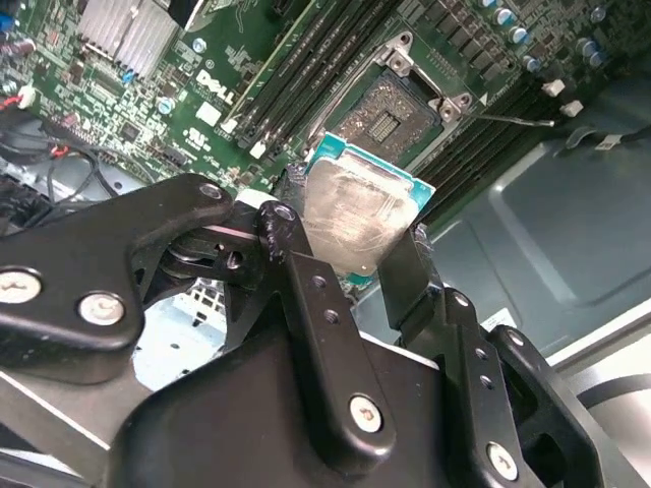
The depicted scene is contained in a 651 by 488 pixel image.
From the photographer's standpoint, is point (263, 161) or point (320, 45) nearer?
point (320, 45)

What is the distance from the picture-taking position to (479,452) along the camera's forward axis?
0.215 feet

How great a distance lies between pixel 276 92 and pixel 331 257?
0.477 feet

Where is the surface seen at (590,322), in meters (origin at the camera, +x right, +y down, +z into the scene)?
(0.122, 0.037, 0.182)

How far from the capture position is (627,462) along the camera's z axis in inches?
3.37

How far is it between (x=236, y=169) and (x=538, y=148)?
21.3 cm

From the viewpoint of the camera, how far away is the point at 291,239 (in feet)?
0.34

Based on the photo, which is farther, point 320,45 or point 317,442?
point 320,45

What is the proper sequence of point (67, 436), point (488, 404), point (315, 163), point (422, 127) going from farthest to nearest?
point (422, 127), point (315, 163), point (488, 404), point (67, 436)

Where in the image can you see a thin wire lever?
[536, 123]

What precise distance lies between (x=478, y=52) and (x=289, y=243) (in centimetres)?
20.7

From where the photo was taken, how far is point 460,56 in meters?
0.24

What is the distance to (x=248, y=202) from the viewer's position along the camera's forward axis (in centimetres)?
12.2

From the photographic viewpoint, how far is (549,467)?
8.9 cm

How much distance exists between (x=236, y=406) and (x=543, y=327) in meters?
0.19

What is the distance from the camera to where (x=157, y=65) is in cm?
24.9

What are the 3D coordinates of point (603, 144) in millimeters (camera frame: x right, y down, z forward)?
(166, -58, 237)

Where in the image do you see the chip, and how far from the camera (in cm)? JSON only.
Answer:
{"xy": [356, 219], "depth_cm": 14.6}

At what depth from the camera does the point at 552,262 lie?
8.75 inches
